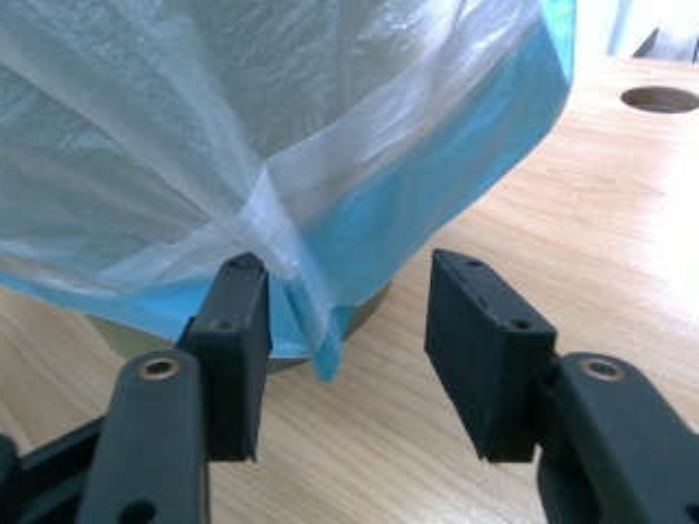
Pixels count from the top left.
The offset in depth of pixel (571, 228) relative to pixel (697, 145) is -55 mm.
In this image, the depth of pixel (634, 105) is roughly 365 mm.
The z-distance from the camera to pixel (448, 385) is 95 mm.
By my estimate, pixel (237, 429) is 75 mm from the camera.
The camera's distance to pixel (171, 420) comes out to 58 mm.
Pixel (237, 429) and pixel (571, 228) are 232 mm apart.
